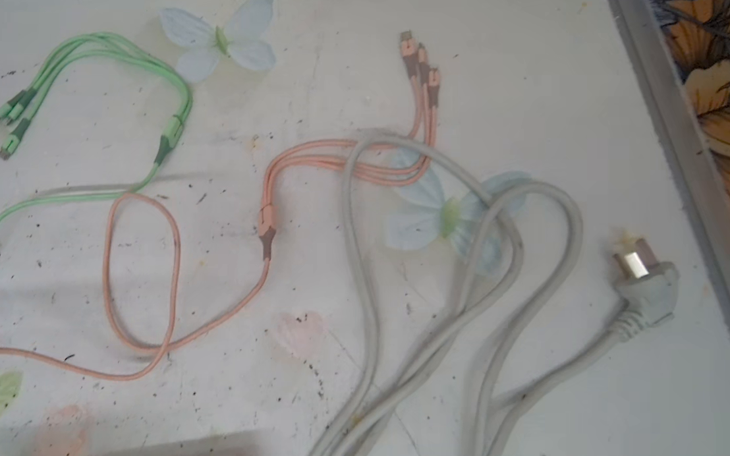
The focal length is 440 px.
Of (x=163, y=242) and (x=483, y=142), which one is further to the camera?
(x=483, y=142)

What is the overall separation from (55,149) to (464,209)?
1.091ft

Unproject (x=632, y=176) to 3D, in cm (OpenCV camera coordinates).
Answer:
(18.9, -3.3, 39.0)

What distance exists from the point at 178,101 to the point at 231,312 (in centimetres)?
18.2

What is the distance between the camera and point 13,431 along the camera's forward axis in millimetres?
247

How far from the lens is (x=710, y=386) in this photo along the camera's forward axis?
1.111 feet

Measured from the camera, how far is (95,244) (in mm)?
303

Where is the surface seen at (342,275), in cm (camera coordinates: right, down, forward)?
(-1.9, 3.4, 32.7)

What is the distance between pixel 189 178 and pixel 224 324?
11.5 centimetres

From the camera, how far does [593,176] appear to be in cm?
38.5

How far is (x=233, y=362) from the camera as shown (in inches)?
11.47

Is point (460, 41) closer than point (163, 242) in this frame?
No

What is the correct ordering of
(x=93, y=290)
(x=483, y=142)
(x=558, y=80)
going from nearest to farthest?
(x=93, y=290) < (x=483, y=142) < (x=558, y=80)

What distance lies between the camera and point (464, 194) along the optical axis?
36.6cm

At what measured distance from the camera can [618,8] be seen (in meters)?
0.466

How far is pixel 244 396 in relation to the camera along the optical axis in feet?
0.934

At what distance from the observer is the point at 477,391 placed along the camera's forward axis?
313 millimetres

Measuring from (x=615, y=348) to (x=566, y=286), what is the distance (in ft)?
0.150

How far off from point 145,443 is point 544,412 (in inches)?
10.30

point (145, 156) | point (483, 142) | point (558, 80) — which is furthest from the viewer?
point (558, 80)

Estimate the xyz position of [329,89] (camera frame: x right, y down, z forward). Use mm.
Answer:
(-34, -107, 384)

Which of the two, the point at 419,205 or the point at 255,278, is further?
the point at 419,205

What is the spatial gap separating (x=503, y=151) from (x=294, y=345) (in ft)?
0.707
